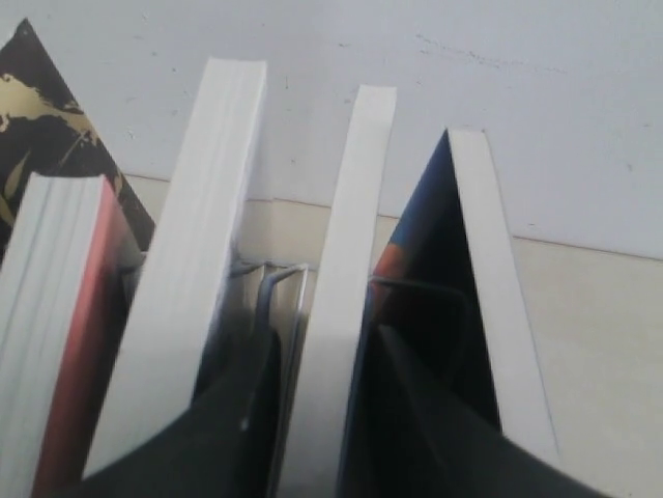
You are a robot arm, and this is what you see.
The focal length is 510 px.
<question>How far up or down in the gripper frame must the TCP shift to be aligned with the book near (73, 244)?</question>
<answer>I'd say 28 mm up.</answer>
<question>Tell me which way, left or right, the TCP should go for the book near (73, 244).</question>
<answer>The answer is left.</answer>
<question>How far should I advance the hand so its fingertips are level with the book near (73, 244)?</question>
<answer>7 mm in the pointing direction.</answer>
